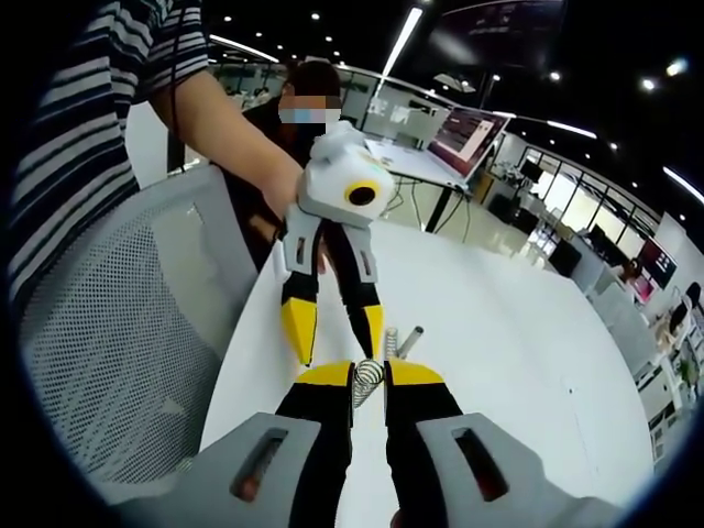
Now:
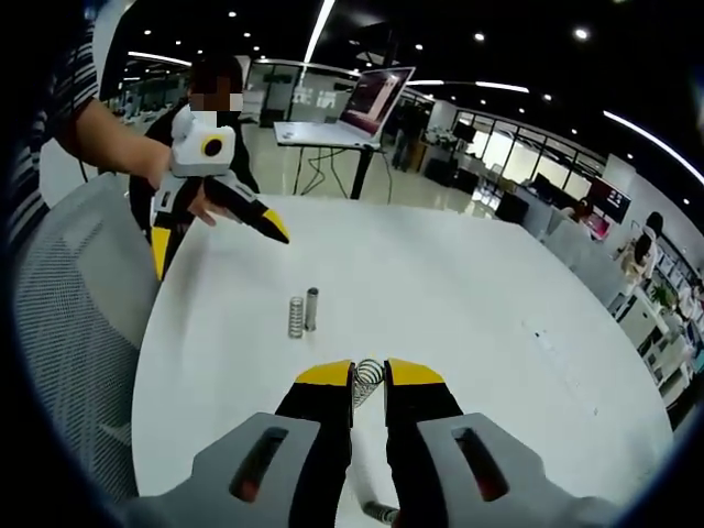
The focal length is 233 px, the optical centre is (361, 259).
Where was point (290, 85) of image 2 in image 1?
[367, 95]
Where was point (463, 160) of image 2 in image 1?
[526, 199]
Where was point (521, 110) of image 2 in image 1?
[587, 155]
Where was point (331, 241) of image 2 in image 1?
[418, 276]
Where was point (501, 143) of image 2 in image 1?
[564, 187]
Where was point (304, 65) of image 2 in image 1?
[382, 77]
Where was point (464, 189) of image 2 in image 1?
[523, 229]
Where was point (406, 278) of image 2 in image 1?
[478, 323]
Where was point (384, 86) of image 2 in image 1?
[478, 128]
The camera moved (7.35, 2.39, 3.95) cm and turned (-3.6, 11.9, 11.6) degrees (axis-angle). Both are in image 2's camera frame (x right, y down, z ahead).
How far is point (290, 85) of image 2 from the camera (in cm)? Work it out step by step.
Match in image 1: (367, 95)
Lens distortion: too large to triangulate
Estimated depth ≈ 389.2 cm
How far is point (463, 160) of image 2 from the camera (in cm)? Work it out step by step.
Match in image 1: (526, 199)
Lens distortion: too large to triangulate
Estimated depth ≈ 455.5 cm
